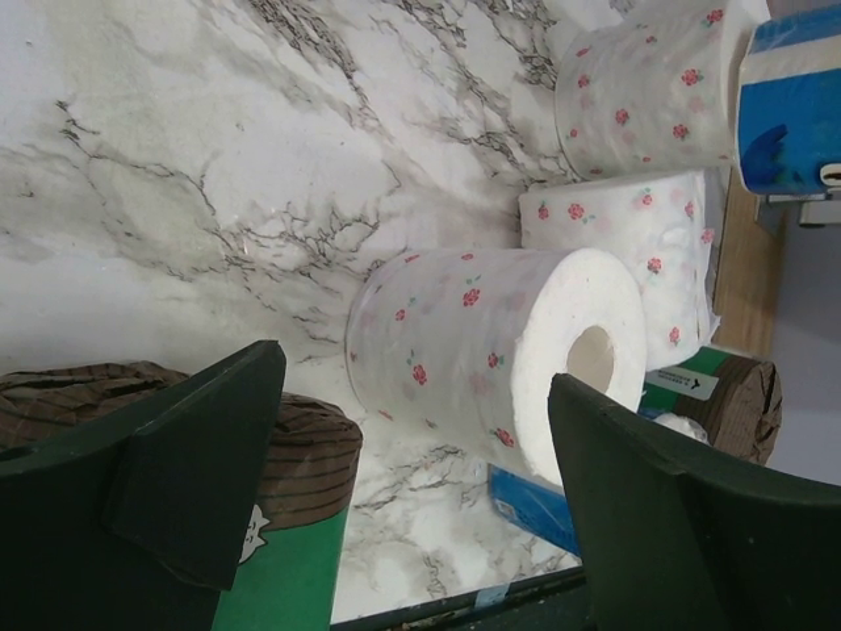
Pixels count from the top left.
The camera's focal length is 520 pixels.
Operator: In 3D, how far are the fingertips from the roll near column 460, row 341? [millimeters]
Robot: Approximately 71 mm.
